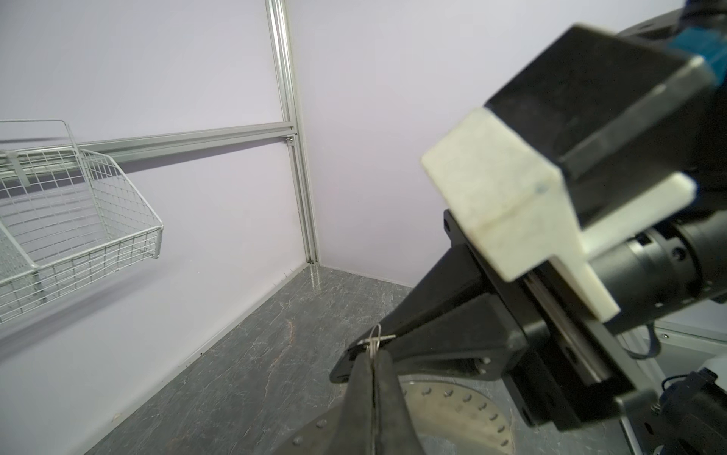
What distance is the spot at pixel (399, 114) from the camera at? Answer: Roughly 23.6 in
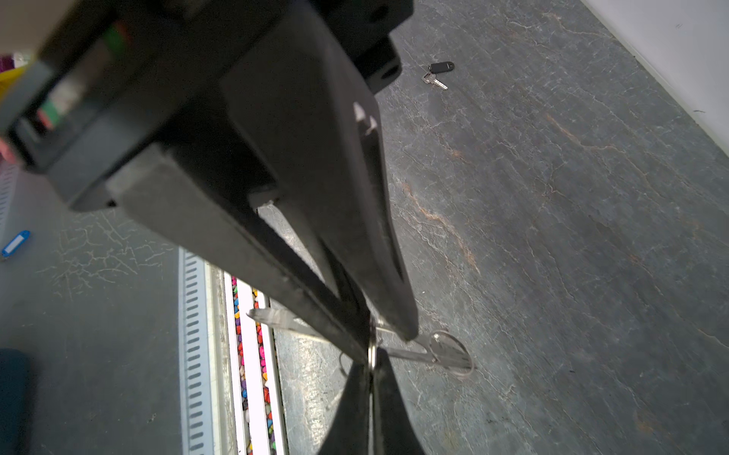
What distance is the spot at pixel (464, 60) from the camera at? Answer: Roughly 19.3 in
